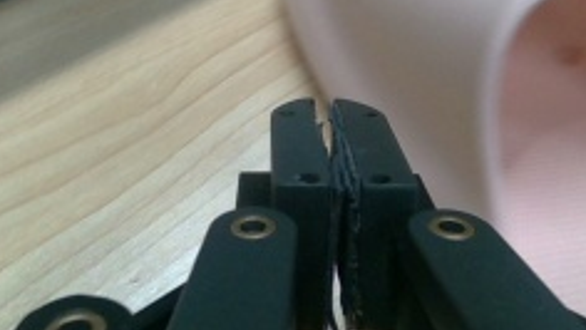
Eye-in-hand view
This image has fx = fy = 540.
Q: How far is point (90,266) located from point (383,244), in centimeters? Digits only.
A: 10.1
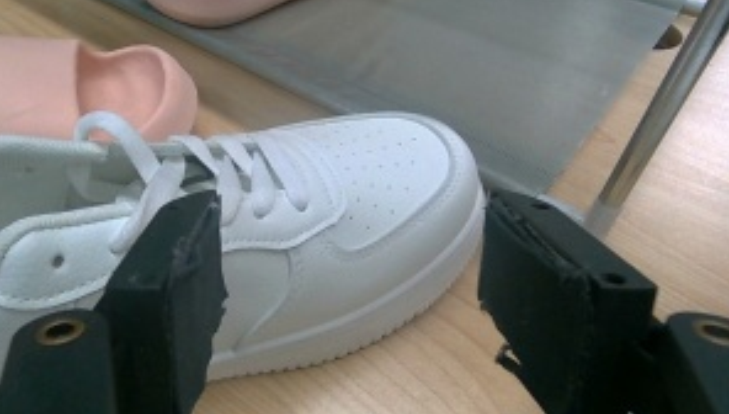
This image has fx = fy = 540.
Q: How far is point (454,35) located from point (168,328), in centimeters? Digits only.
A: 35.8
